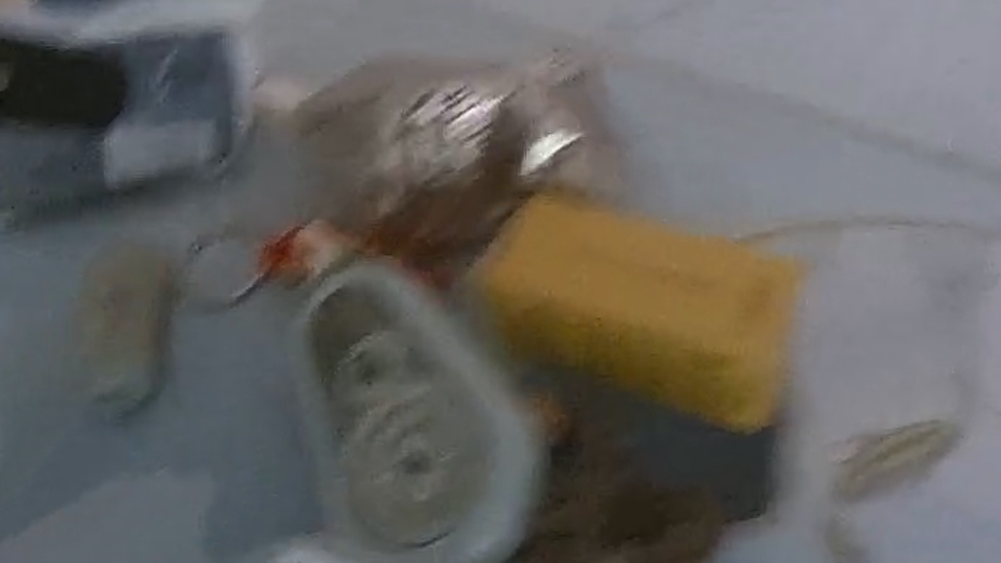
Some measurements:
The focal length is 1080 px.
Would the yellow box make it through a 8 cm-wide passage? (yes/no)
Answer: Yes.
The yellow box — real length, in cm?
Answer: 7.5 cm.
